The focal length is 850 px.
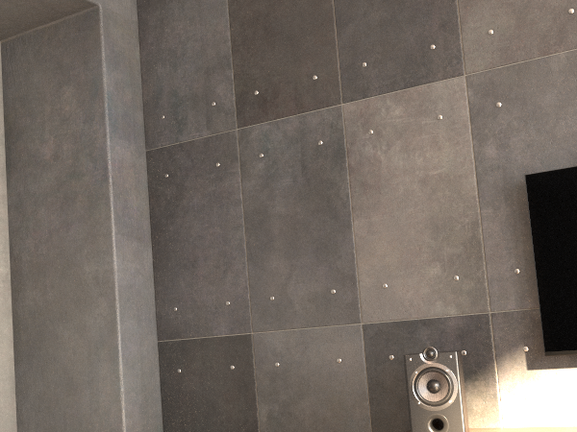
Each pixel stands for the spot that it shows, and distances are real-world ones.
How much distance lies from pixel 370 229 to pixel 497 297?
0.64m

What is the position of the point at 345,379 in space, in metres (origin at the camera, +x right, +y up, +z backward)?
(0.26, -0.74, -3.83)

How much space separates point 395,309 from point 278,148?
3.22 ft

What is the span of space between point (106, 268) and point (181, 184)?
582 mm

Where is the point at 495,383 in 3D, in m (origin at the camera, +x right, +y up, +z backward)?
(0.85, -0.69, -3.49)

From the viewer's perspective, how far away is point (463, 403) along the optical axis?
3.12 metres

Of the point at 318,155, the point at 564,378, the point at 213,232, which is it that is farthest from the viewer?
the point at 213,232

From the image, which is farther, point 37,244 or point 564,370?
point 37,244

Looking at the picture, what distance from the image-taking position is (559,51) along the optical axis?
3.50m

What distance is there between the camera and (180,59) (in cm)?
447

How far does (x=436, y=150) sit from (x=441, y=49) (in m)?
0.44

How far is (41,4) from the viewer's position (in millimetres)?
4305

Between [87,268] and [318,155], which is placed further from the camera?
[87,268]

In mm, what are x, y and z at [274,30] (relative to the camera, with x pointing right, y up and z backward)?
(-69, 907, -4191)

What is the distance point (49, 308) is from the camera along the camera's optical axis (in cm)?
437

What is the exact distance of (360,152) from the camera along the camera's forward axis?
12.8ft

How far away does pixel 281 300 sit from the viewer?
4.03 metres

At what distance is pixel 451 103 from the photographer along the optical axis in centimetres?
371

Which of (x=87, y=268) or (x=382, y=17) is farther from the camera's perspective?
(x=87, y=268)

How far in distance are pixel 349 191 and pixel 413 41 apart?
2.36ft

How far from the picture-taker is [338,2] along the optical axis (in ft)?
13.2

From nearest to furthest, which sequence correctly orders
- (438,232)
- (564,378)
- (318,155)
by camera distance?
(564,378) < (438,232) < (318,155)

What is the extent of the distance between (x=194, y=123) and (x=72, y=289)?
106 cm
